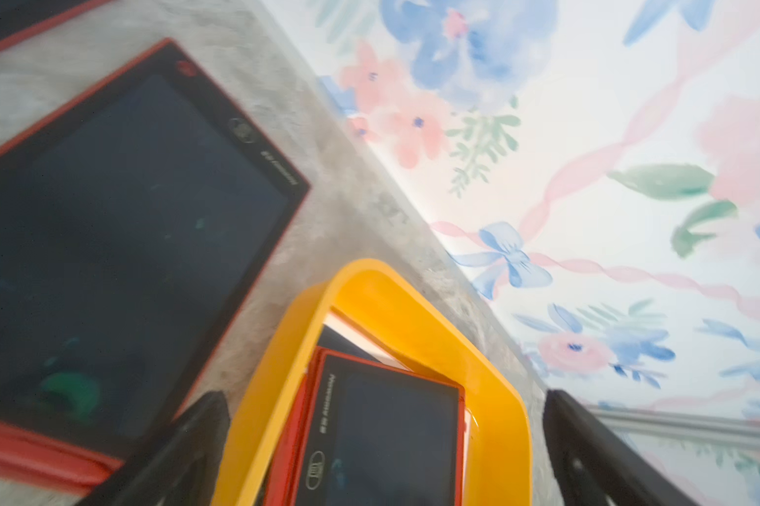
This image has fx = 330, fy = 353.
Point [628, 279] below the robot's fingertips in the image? no
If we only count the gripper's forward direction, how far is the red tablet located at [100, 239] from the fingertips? 0.093 m
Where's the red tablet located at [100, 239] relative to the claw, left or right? left
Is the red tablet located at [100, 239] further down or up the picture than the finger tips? up
